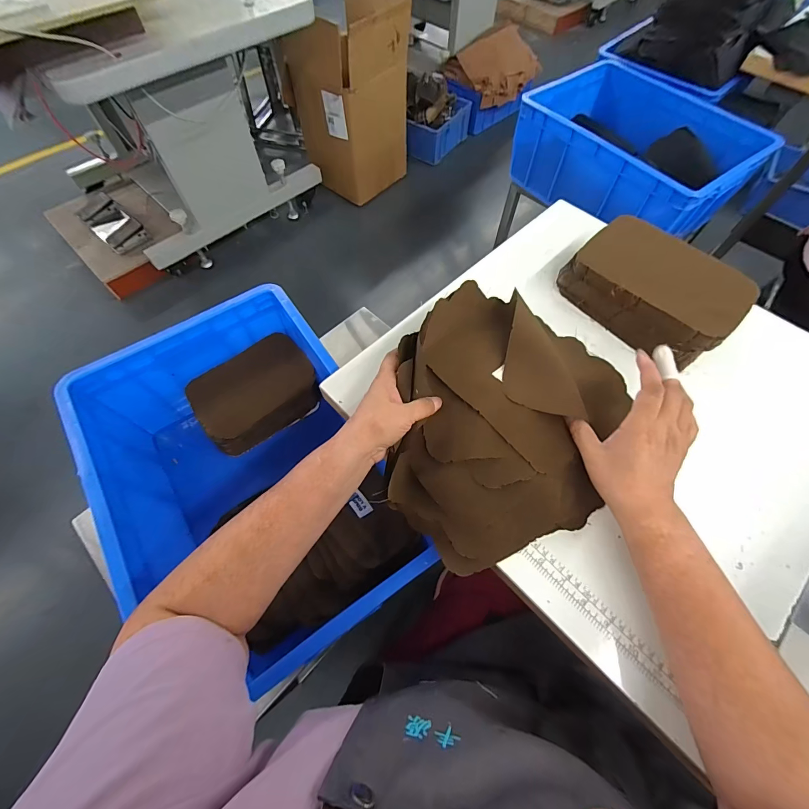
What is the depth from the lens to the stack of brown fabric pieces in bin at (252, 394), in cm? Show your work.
Edge pixels: (200, 426), (310, 361)
True size across the view ≈ 24.3 cm
Size in pixels = √((310 - 200)² + (426 - 361)²) = 128 px
Focal length ≈ 360 px
Depth = focal length × true size / size in pixels = 360 × 24.3 / 128 = 68.3 cm
